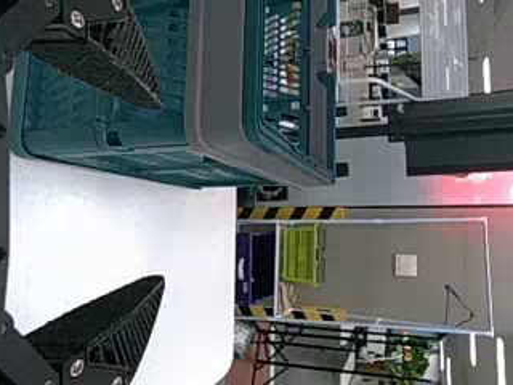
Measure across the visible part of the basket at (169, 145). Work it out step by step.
Physical size ≈ 39.2 cm
Edges: (15, 93), (332, 93)
Apparent size = 332 - 15 = 317 px
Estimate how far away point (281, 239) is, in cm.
198.2
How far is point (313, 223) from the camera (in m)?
2.01
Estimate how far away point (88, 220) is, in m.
0.39
